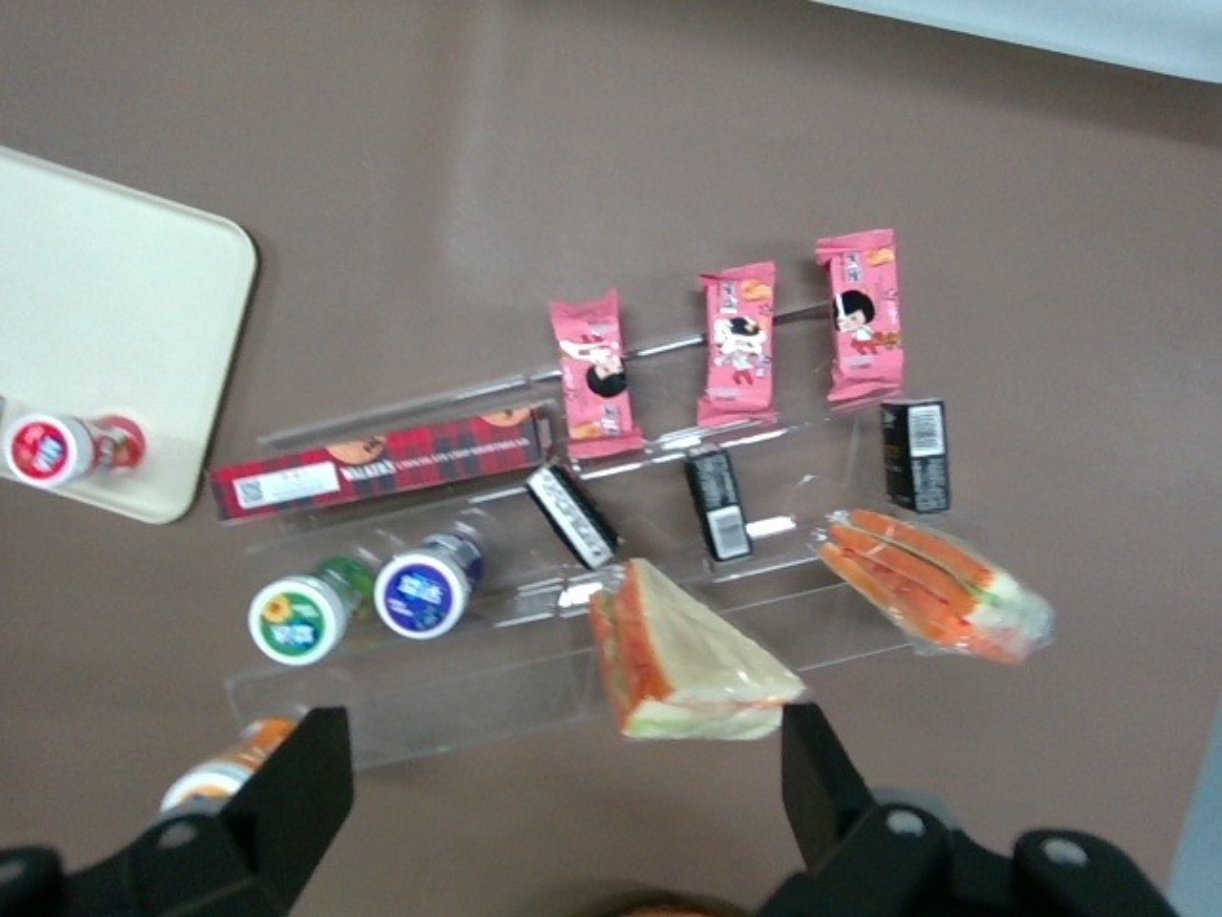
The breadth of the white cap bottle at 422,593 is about 55 mm.
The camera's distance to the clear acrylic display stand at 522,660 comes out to 631 mm.
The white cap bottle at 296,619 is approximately 53 mm in width.
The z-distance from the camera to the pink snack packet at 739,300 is 543 mm.
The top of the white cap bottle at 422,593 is 170 mm above the table.
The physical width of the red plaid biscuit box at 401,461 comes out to 43 mm.
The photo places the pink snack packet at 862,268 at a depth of 540 mm.
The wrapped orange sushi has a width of 54 mm.
